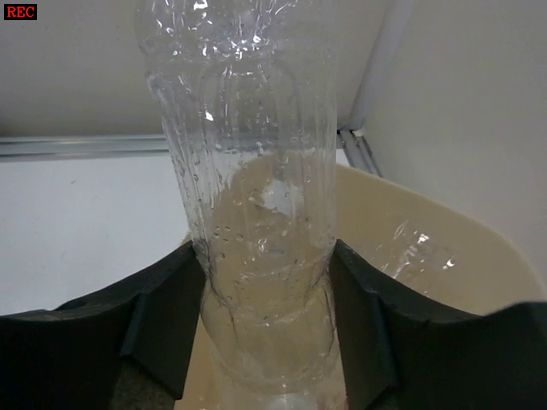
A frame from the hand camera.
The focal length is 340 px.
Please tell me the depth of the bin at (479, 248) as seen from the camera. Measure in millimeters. 207 millimeters
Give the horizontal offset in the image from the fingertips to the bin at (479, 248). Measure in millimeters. right 129 millimeters
